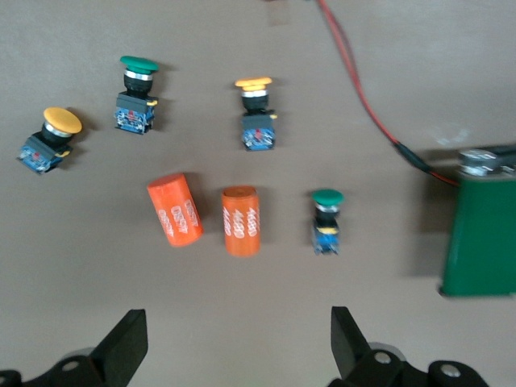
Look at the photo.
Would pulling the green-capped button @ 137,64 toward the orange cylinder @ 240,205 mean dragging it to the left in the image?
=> no
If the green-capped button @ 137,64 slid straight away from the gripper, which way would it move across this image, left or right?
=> left
